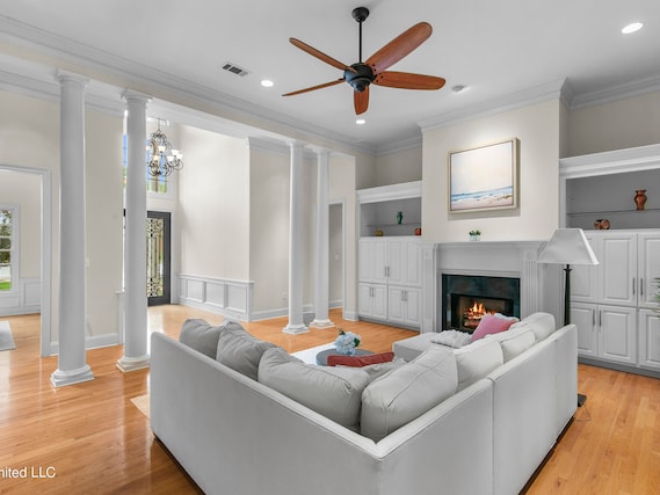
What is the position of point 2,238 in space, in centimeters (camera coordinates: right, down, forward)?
(-642, -18, 707)

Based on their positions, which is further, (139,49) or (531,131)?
(531,131)

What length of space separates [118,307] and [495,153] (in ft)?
18.2

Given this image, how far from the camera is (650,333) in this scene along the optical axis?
3841 millimetres

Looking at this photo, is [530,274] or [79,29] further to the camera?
[530,274]

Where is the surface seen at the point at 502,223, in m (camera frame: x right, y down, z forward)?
(2.31, -0.33, 4.91)

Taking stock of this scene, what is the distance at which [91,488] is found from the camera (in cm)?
204

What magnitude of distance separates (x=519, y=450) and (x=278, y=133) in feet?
15.8

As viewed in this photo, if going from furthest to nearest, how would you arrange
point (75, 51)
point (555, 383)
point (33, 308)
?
point (33, 308), point (75, 51), point (555, 383)

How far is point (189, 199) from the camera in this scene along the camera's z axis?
813 centimetres

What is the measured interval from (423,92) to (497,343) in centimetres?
356

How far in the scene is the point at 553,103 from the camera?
445cm

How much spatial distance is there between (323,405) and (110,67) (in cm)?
405

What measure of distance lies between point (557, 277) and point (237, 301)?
5.05 metres

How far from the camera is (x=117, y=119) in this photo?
4922 millimetres

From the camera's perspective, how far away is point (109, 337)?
488cm

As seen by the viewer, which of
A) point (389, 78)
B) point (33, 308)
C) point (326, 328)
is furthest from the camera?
point (33, 308)

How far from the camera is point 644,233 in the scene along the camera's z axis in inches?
152

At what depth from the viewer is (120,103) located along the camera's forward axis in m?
4.88

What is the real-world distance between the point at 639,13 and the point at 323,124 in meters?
3.85

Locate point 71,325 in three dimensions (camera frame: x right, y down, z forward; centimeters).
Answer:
(-259, 78, 362)

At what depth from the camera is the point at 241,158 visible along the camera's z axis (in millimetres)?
6742
